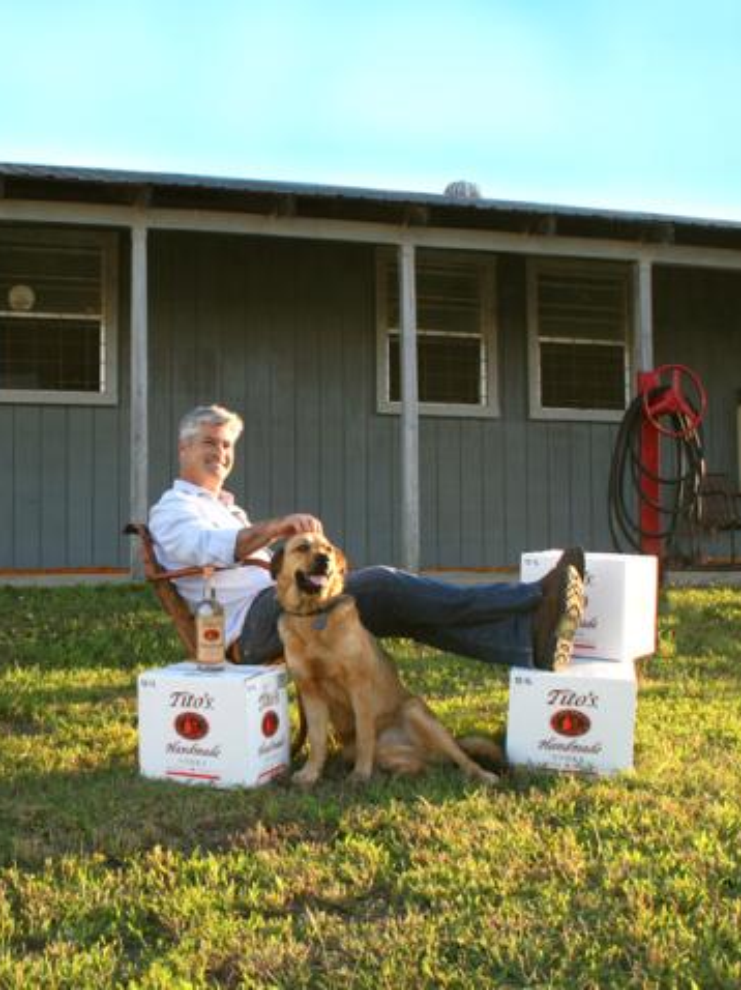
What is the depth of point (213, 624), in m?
3.684
